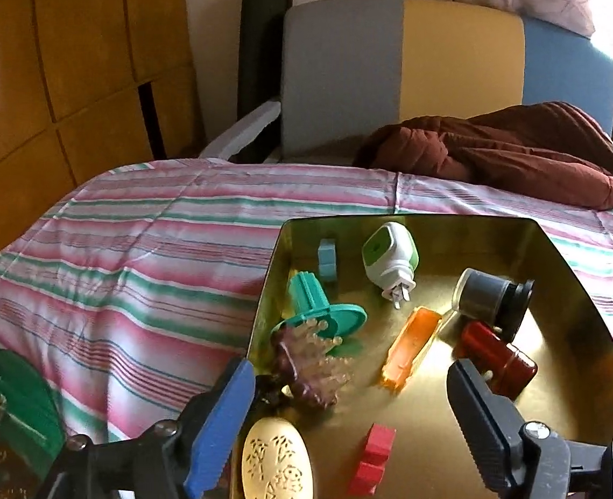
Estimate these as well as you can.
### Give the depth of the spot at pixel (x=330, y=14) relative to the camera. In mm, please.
854 millimeters

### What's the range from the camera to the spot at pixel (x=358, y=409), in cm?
22.5 centimeters

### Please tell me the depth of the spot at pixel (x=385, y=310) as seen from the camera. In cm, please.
29.9 centimeters

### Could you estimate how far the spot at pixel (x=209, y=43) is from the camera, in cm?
118.9 centimeters

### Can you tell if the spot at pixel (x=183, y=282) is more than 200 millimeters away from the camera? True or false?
true

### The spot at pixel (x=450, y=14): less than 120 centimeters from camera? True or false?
true

